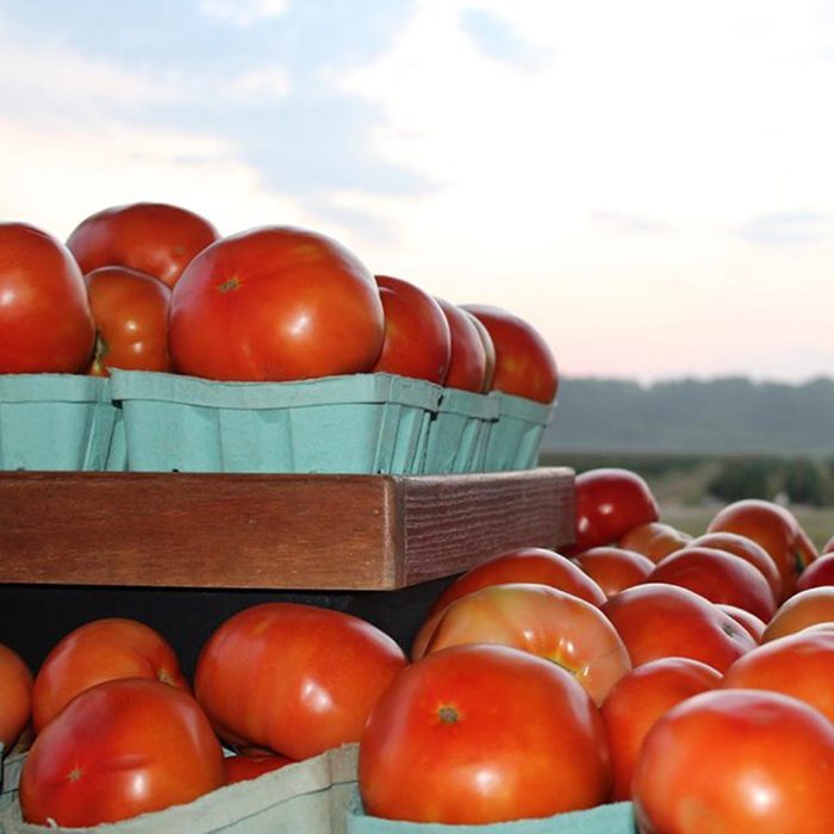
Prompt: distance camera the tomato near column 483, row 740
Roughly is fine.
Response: 0.69 meters

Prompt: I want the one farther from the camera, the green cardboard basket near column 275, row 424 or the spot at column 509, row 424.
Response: the spot at column 509, row 424

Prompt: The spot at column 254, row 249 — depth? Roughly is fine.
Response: 0.89 meters

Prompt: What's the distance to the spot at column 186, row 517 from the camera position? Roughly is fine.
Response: 0.84 meters

